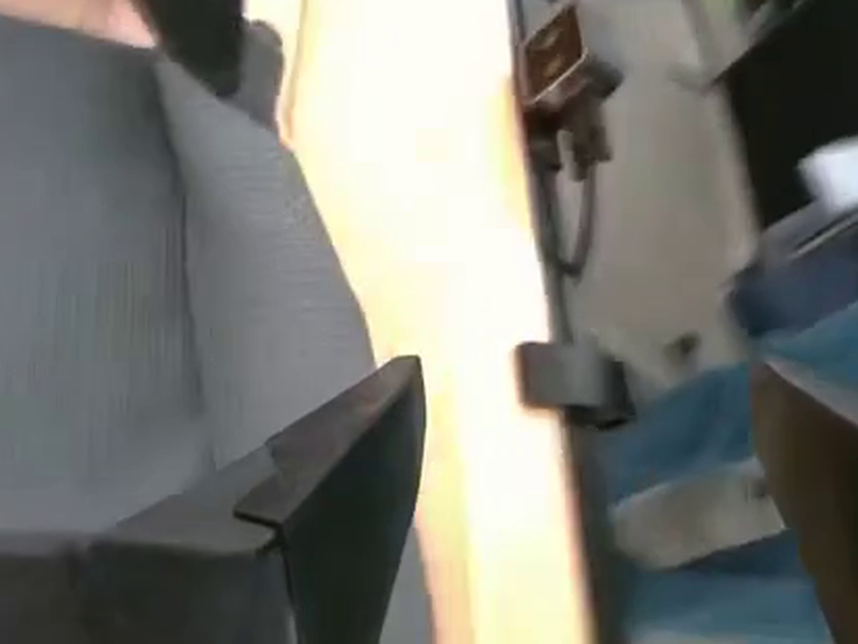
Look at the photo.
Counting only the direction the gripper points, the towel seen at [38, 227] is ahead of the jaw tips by 9.3 centimeters.
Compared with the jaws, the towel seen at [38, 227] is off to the left.
